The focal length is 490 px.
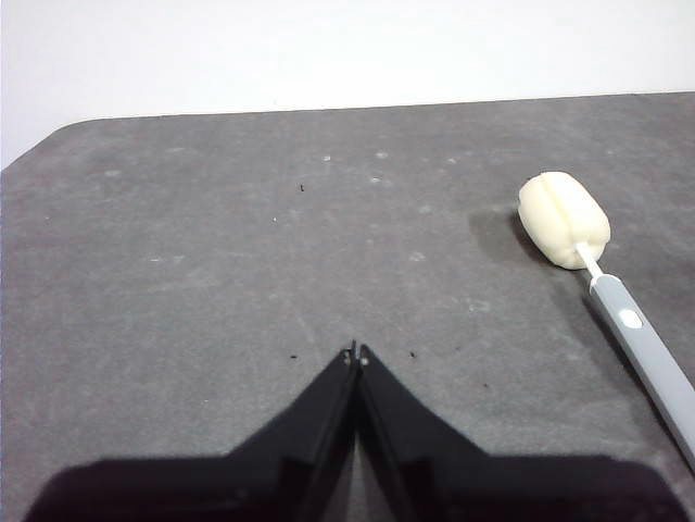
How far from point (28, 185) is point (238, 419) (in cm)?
41.4

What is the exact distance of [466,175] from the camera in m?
0.515

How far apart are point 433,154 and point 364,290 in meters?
0.270

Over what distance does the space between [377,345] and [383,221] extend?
0.160m

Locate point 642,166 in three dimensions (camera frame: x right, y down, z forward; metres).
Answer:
(0.301, -0.100, 0.520)

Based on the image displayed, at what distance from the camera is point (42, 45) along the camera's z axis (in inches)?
25.26

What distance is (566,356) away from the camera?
0.962 feet

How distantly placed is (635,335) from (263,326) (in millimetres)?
222

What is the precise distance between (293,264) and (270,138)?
29.6 centimetres

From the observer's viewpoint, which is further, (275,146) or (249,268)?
(275,146)

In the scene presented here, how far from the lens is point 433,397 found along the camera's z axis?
10.58 inches

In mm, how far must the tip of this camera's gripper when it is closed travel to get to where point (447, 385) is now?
158

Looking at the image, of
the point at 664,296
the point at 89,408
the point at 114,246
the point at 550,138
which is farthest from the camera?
the point at 550,138

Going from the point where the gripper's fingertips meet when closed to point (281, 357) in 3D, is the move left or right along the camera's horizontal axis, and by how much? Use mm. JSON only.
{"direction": "left", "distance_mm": 45}

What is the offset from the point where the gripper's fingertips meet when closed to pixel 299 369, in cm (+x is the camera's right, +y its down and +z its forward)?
(-3.3, 3.6, 15.6)

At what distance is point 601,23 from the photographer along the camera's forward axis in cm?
67.3

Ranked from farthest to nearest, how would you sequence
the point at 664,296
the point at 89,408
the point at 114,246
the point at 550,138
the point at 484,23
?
the point at 484,23, the point at 550,138, the point at 114,246, the point at 664,296, the point at 89,408

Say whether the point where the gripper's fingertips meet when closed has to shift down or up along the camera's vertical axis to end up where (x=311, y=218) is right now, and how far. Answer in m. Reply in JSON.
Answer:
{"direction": "up", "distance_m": 0.066}

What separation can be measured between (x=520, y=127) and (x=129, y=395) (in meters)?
0.548

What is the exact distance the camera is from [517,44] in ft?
2.232

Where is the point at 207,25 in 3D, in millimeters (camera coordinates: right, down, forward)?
(-192, -307, 645)

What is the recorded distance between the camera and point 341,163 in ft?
1.798

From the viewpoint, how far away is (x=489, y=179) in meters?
0.503

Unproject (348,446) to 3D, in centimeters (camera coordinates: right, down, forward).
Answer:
(-0.2, 4.2, 11.2)

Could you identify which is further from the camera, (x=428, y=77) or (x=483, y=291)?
(x=428, y=77)

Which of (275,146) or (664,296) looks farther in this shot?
(275,146)

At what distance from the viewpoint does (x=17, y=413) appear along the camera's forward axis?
0.266 meters
